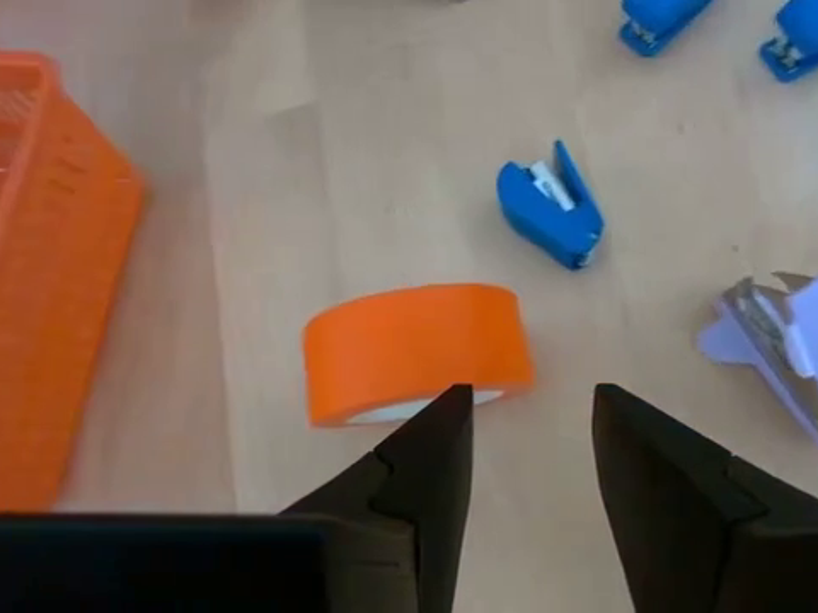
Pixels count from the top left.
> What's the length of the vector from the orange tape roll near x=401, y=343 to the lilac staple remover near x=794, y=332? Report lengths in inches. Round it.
4 inches.
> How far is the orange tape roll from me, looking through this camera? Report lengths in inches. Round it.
5 inches.
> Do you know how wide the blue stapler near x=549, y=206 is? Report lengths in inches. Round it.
1 inch.
